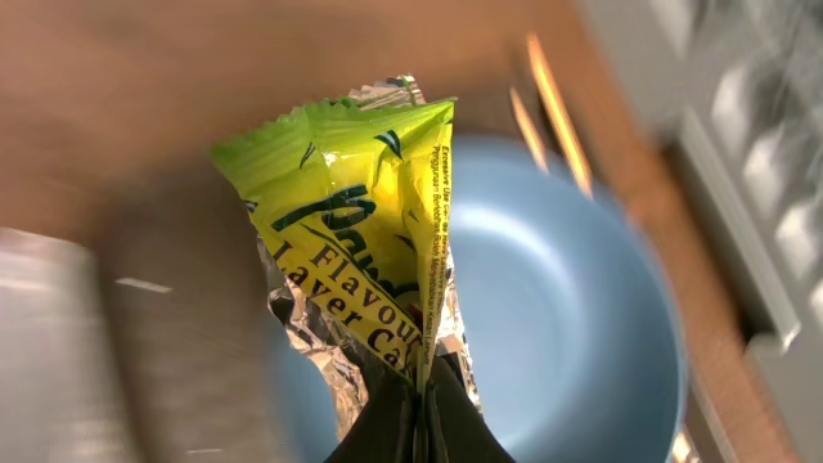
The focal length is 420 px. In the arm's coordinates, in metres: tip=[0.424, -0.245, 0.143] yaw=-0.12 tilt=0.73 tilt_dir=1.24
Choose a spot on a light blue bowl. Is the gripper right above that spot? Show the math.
Light blue bowl: pixel (567, 308)
Where the gripper would land: (364, 355)
Gap right in the picture: about 0.122 m
Gap up in the picture: about 0.029 m
Picture right, in the arm's axes = (cos(yaw), sin(yaw)) = (cos(-0.12), sin(-0.12)) = (0.993, -0.120)
Picture up, in the arm's axes = (-sin(yaw), cos(yaw)) = (0.120, 0.993)
Move = gap right * picture right + gap up * picture up = 0.122 * (0.993, -0.120) + 0.029 * (0.120, 0.993) = (0.125, 0.014) m
New position = tip + move = (0.424, -0.245) + (0.125, 0.014) = (0.549, -0.231) m
Length of the move = sqrt(0.125^2 + 0.014^2) = 0.126 m
Lined up (within 0.02 m)? 0.126 >= 0.02, so no
